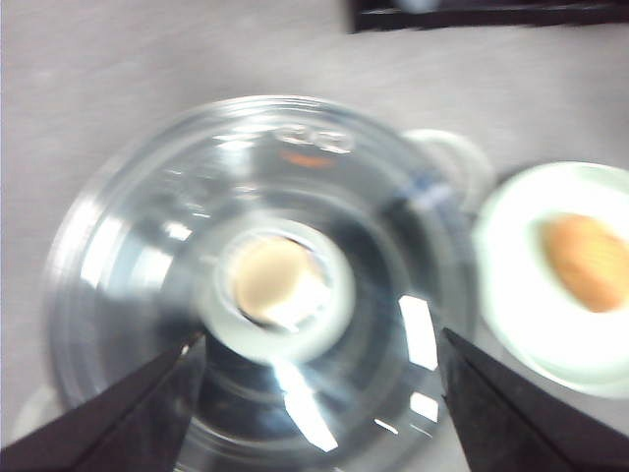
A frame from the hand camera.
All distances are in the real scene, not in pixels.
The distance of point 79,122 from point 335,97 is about 24 cm.
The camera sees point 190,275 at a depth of 34 cm.
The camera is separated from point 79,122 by 42 cm.
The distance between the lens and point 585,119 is 46 cm.
